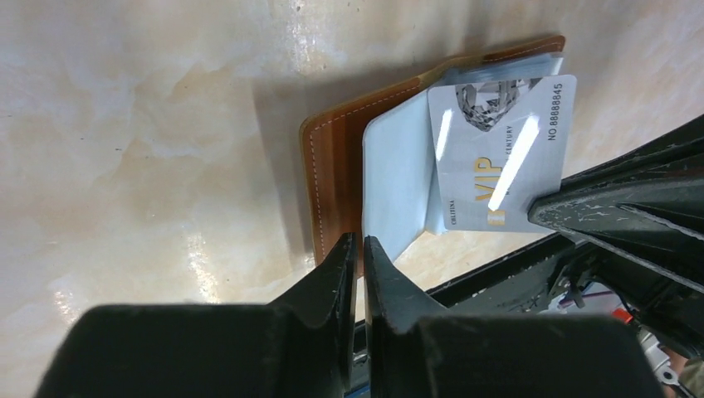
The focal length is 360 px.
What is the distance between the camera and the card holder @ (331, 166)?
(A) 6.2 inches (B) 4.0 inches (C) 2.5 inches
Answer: (A) 6.2 inches
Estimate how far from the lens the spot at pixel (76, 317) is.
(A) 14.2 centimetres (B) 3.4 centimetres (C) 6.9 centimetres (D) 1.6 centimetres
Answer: (A) 14.2 centimetres
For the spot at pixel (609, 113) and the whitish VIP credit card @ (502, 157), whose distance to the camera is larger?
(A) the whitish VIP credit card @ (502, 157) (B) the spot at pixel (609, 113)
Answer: (B) the spot at pixel (609, 113)
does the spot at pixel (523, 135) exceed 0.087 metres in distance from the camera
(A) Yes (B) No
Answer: (A) Yes
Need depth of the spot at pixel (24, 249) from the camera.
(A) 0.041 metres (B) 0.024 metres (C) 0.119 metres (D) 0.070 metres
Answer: (C) 0.119 metres
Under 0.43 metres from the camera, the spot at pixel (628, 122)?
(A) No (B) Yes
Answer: (B) Yes
